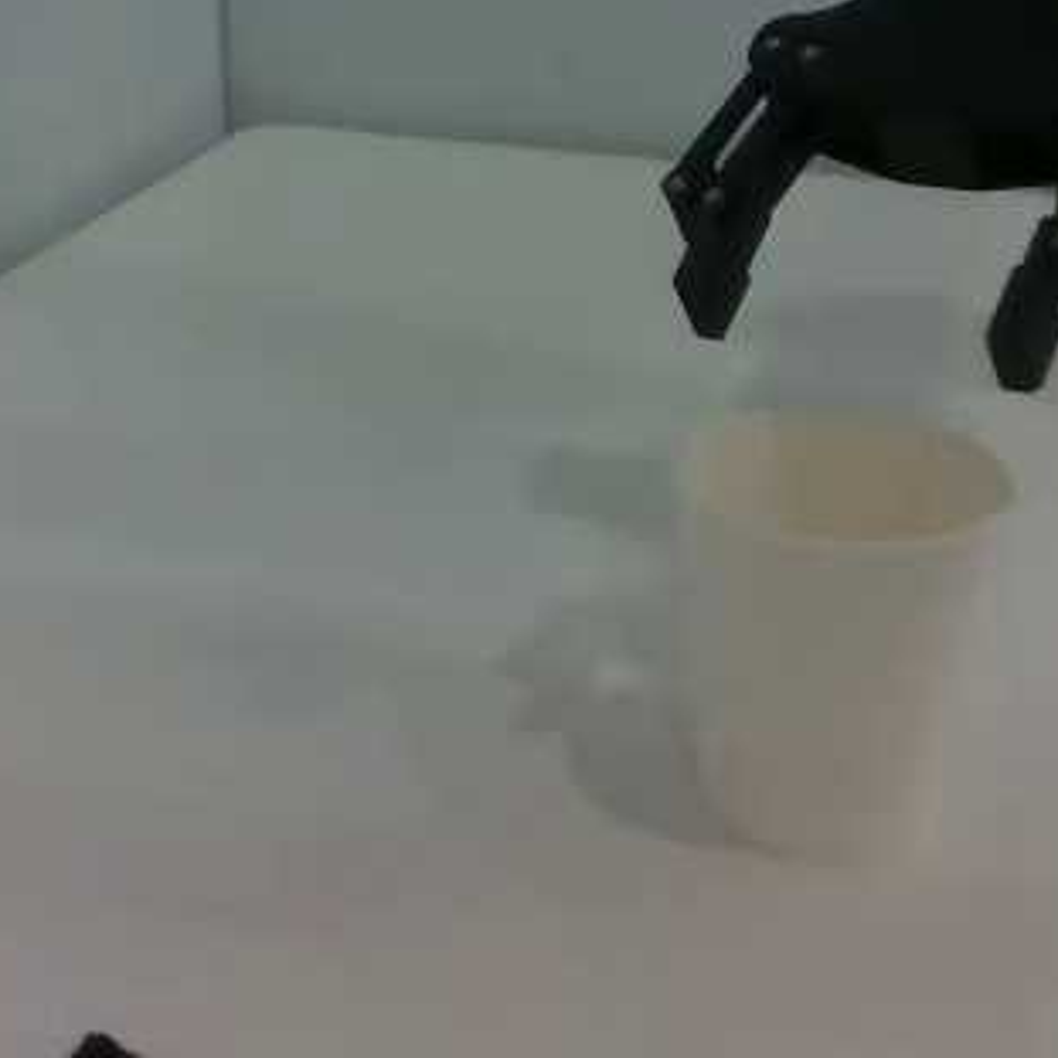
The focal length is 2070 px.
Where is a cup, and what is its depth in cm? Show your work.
Pixel: (807, 760)
Endpoints: (828, 858), (848, 416)
Size in the image = sqrt((848 - 828)^2 + (858 - 416)^2) = 442 px
True size: about 9.4 cm
Distance from the camera = focal length * true size / size in the image = 2070 * 9.4 / 442 = 44.0 cm
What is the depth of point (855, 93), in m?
0.452
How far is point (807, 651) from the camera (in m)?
0.421
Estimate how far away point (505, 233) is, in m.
0.843
